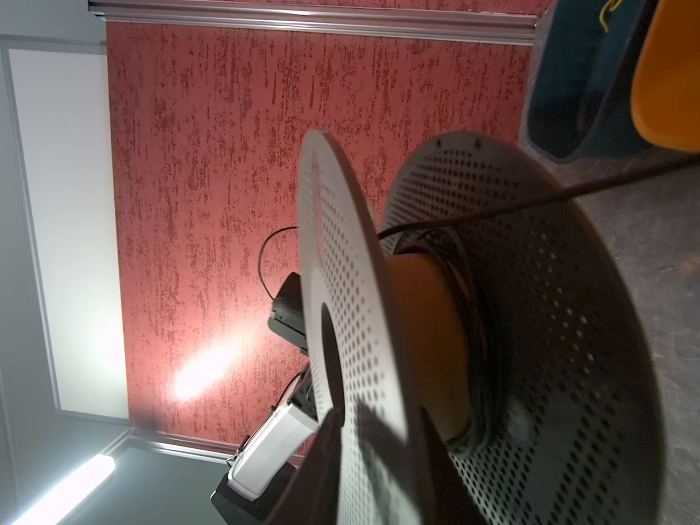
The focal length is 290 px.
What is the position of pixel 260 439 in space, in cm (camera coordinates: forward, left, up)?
(39.8, 11.4, -21.4)

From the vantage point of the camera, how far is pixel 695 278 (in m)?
0.197

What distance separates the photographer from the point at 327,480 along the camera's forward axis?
6.8 centimetres

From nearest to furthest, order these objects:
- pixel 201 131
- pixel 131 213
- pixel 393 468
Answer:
pixel 393 468 < pixel 201 131 < pixel 131 213

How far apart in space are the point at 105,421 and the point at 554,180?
1.240 m

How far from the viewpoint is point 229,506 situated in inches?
16.51

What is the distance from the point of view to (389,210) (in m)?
0.198

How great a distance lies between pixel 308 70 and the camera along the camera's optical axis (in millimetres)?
655

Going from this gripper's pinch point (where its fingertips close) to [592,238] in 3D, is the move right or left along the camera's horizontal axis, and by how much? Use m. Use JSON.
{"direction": "right", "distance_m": 0.058}

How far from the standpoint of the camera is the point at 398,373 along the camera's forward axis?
0.066m

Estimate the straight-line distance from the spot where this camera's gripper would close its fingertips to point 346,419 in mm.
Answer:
16

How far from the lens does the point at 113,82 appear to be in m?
0.725

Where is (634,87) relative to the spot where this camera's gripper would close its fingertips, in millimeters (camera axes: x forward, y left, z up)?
(95, -195, 164)

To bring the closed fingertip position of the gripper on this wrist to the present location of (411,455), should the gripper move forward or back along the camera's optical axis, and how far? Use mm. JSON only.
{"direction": "back", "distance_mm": 32}

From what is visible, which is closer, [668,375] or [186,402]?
[668,375]

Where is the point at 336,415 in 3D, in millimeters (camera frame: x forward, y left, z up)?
(89, 4, -42)

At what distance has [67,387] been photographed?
3.079 feet

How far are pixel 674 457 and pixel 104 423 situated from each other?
49.07 inches

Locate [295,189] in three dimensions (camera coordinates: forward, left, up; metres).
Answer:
(0.704, 0.125, 0.162)

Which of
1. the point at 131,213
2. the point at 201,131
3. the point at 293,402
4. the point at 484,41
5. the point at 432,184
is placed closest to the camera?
the point at 432,184

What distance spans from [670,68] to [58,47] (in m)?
1.114

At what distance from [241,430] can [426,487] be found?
93.2 centimetres

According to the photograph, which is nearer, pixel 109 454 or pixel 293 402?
pixel 293 402

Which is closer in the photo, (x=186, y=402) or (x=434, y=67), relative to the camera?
(x=434, y=67)

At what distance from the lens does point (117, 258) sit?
0.820 meters

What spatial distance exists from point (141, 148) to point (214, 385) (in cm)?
59.1

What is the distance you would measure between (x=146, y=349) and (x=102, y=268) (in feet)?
0.764
